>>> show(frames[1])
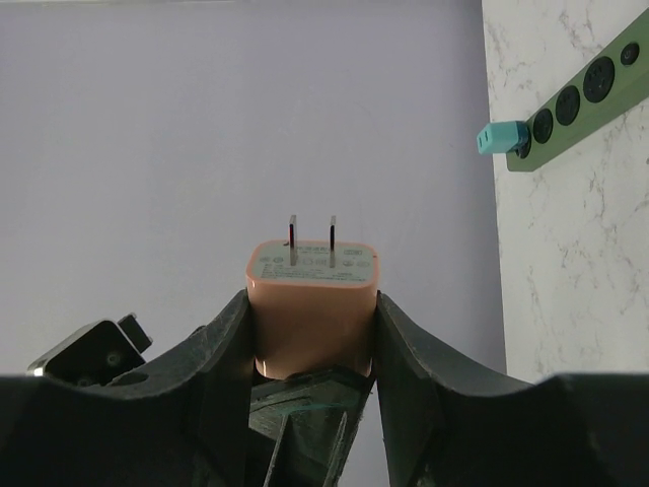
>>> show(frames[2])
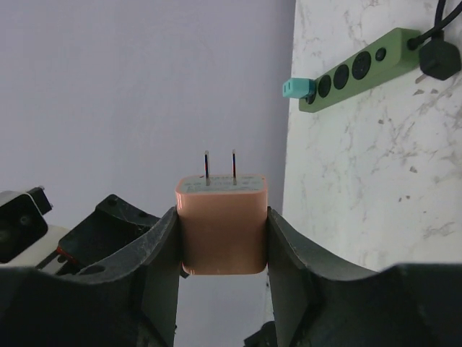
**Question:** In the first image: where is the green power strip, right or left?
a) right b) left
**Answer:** a

